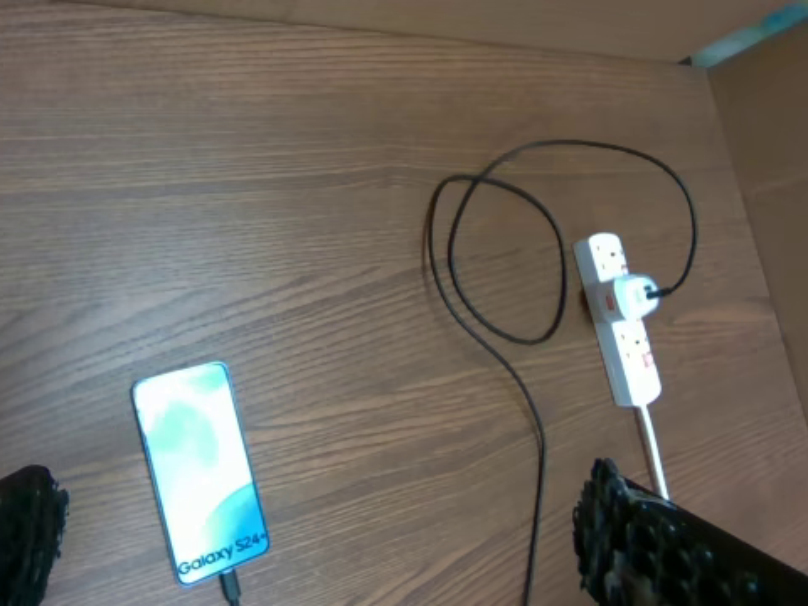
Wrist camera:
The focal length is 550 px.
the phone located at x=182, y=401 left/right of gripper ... left
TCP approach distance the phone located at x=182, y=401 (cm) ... 28.2
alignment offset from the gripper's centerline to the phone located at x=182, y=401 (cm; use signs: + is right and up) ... -11.5, -18.6
